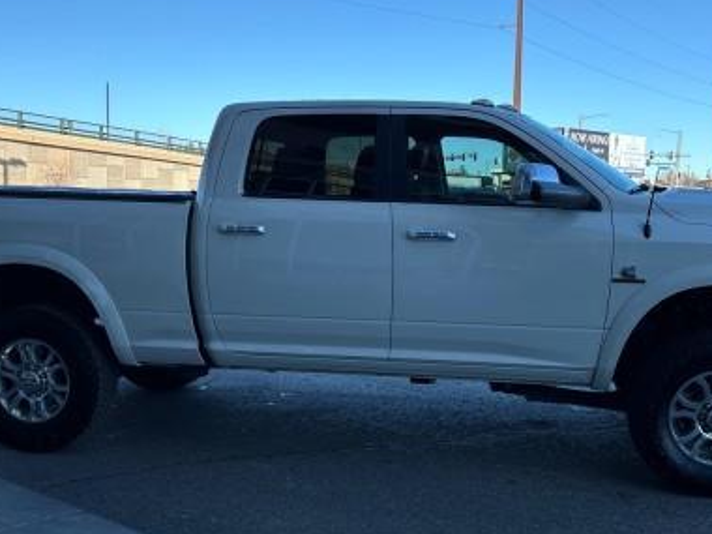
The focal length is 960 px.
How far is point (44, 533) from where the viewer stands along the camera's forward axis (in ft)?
14.7

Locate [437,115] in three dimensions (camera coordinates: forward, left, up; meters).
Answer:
(5.55, -0.47, 0.88)

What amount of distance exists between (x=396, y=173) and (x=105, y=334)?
2.13 m

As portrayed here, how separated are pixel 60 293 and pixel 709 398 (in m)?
3.96

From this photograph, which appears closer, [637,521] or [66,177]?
[637,521]

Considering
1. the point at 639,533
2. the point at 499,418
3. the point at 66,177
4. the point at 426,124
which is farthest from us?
the point at 66,177

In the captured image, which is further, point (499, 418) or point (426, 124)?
point (499, 418)

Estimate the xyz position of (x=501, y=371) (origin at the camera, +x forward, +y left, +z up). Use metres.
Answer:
(5.33, -0.82, -0.59)

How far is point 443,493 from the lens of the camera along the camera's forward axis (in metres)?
5.24

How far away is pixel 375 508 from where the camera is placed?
4.97m

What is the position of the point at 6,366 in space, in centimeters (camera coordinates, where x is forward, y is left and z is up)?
(597, 217, -62)

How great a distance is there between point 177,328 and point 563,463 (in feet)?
8.25

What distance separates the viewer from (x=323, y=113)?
226 inches

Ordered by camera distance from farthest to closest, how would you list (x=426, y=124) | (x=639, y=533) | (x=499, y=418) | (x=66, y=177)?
(x=66, y=177)
(x=499, y=418)
(x=426, y=124)
(x=639, y=533)

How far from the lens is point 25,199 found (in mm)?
5930

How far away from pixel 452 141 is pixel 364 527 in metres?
2.23

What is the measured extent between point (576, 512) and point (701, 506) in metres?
0.70

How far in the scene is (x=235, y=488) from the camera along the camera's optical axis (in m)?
5.32

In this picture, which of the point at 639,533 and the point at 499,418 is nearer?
the point at 639,533

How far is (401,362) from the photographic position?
547cm

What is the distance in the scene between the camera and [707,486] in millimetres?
5071

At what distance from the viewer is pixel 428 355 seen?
17.8 ft

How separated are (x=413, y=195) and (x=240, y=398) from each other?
3.00 metres
